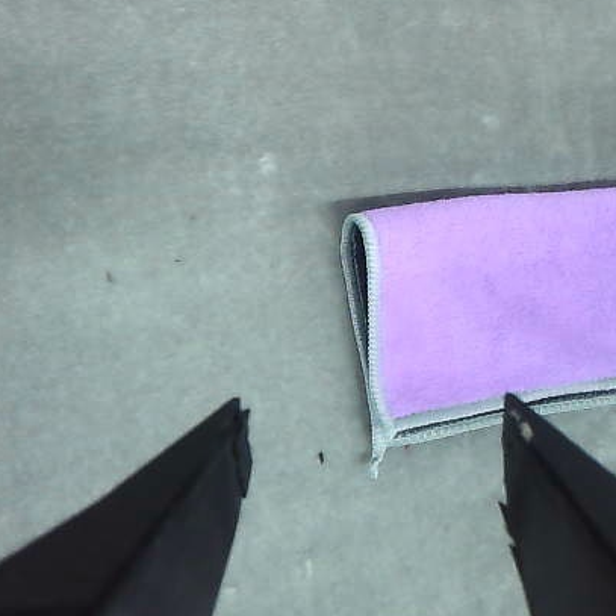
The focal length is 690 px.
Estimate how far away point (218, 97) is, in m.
0.318
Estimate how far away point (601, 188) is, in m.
0.384
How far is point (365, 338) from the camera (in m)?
0.329
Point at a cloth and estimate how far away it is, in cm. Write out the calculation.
Location: (568, 300)
Edge pixels: (553, 193), (585, 406)
Apparent size = √((585 - 553)² + (406 - 193)²) = 215 px
Physical size ≈ 11.6 cm
Distance = focal length · physical size / apparent size = 690 · 11.6 / 215 = 37.2 cm
